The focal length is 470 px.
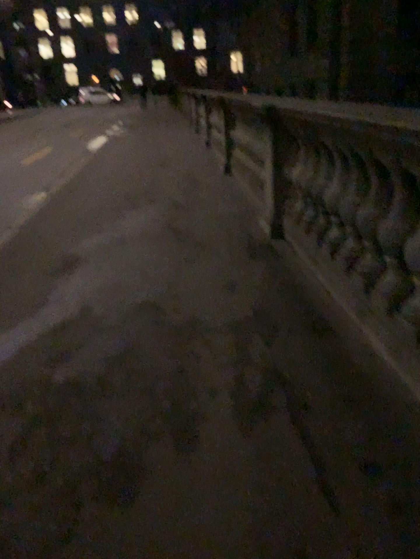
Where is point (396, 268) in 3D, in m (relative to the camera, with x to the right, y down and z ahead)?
(0.84, -0.02, 2.11)

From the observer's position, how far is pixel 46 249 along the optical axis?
162 inches

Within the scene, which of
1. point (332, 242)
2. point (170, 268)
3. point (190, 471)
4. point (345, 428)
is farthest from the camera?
point (170, 268)

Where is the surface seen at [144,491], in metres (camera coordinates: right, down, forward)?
(-0.22, 0.73, 1.56)

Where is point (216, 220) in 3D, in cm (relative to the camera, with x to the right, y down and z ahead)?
(7, -50, 446)

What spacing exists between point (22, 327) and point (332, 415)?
183 cm

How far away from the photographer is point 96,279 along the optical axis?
3354 mm

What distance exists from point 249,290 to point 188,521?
168 centimetres

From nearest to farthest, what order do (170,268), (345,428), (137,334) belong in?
(345,428)
(137,334)
(170,268)

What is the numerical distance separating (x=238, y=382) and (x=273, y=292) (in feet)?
3.02

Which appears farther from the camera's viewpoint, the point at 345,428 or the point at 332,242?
the point at 332,242

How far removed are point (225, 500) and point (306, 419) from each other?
1.59 ft

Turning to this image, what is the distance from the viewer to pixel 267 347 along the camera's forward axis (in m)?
2.33

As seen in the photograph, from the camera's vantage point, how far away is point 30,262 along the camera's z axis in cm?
382

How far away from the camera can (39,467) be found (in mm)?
1711

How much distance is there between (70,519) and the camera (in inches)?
58.9

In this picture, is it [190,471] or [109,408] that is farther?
[109,408]

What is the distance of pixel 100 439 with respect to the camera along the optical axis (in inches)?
71.6

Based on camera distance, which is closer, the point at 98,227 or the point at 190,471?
the point at 190,471

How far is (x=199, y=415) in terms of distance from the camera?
1.91 m

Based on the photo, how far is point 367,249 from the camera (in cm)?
230

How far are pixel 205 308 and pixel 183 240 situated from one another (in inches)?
52.9

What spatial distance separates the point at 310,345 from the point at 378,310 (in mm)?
365
